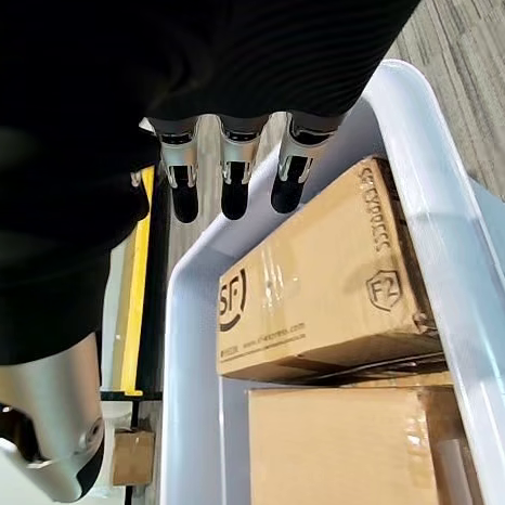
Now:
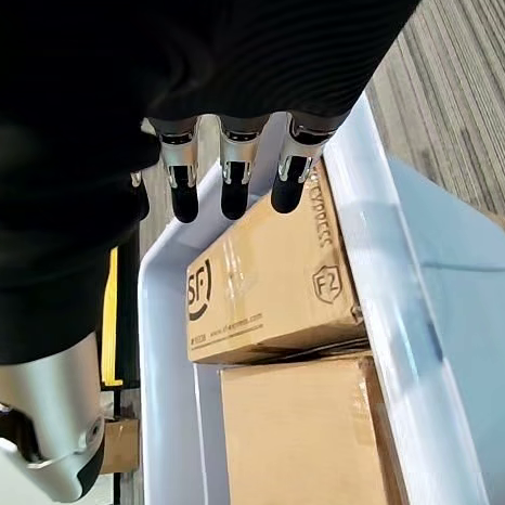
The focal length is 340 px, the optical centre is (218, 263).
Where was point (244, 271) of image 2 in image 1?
[284, 279]
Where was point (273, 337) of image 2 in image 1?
[317, 348]
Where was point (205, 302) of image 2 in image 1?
[238, 313]
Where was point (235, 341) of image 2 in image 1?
[272, 353]
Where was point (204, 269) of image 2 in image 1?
[238, 278]
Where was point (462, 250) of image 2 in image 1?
out of view
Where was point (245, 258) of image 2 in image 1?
[286, 265]
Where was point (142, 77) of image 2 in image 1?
on the gripper
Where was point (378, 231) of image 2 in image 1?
[457, 224]
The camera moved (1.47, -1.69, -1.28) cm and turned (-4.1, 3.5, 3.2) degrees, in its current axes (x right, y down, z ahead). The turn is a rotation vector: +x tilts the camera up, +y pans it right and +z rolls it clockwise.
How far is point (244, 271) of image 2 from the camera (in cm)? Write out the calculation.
Same point in image 1: (284, 279)
Lens distortion: small
With the camera's turn undone = (284, 279) rotated by (4.1, -3.5, -3.2) degrees = (263, 252)
Parallax in x = 263 − 244 = 19 px
Pixels from centre = 263 − 218 = 45 px
Depth = (focal length × move right − pixels from centre × move ahead) / parallax = (340 × 1.47 − 45 × (-1.28)) / 19 = (499.8 − (-57.6)) / 19 = 557.4 / 19 = 29.3 cm
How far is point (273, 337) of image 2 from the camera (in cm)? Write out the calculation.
Same point in image 1: (317, 348)
Lens distortion: small
With the camera's turn undone = (317, 348) rotated by (4.1, -3.5, -3.2) degrees = (297, 317)
Parallax in x = 297 − 273 = 24 px
Pixels from centre = 297 − 218 = 79 px
Depth = (focal length × move right − pixels from centre × move ahead) / parallax = (340 × 1.47 − 79 × (-1.28)) / 24 = (499.8 − (-101.12)) / 24 = 600.92 / 24 = 25.0 cm
